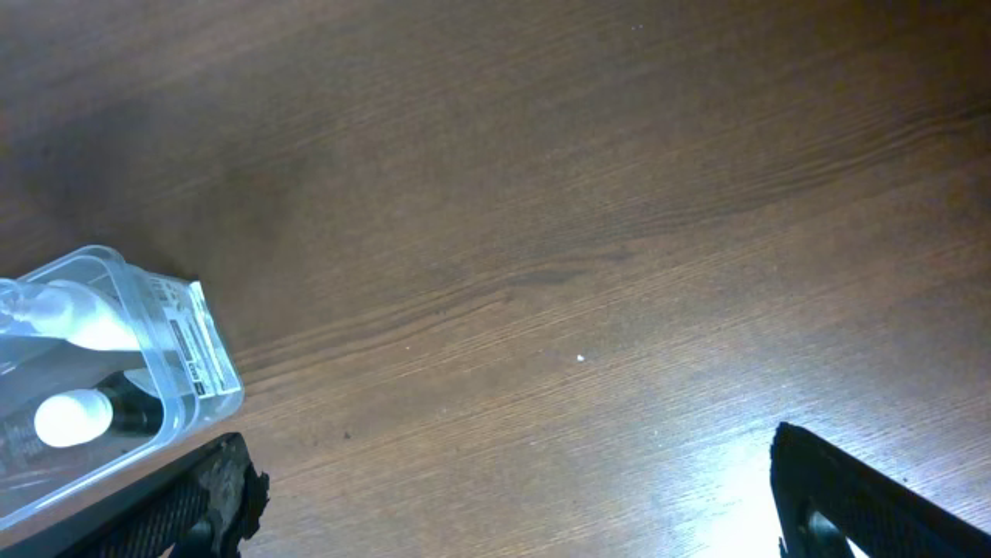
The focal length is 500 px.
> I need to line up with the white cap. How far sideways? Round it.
left 24cm
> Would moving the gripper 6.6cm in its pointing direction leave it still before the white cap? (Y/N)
Y
